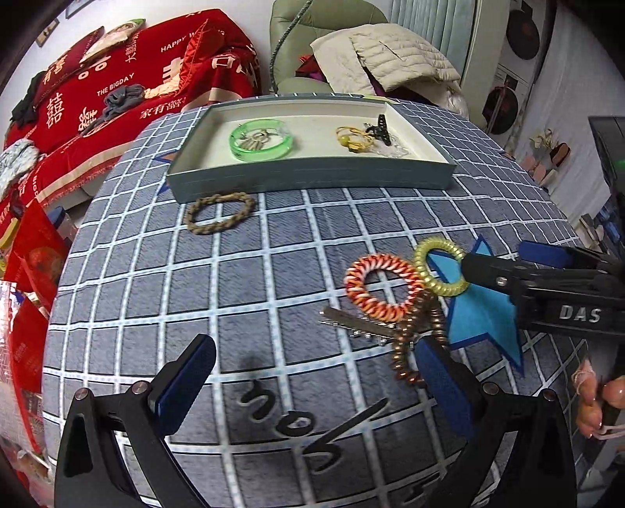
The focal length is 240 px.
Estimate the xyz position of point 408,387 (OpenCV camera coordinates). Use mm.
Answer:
(56, 72, 123)

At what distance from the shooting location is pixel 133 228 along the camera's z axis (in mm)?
184

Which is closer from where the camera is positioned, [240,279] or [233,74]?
[240,279]

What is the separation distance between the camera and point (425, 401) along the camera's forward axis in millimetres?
117

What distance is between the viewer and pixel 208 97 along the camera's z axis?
0.684m

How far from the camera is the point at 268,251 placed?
6.90 inches

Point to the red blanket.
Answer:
(129,82)

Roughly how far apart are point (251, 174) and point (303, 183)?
49mm

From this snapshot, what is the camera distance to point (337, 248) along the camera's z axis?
0.180m

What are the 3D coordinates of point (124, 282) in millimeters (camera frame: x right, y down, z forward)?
(-156, 12, 152)

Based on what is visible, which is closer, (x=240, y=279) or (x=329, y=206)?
(x=240, y=279)

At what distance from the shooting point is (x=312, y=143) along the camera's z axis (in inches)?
10.59

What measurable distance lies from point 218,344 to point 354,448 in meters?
0.101

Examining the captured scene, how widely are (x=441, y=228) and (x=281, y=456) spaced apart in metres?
0.217

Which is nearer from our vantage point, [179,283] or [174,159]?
[179,283]

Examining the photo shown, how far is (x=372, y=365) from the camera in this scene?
0.431 feet

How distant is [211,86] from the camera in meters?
0.654

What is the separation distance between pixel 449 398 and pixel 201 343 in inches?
4.10
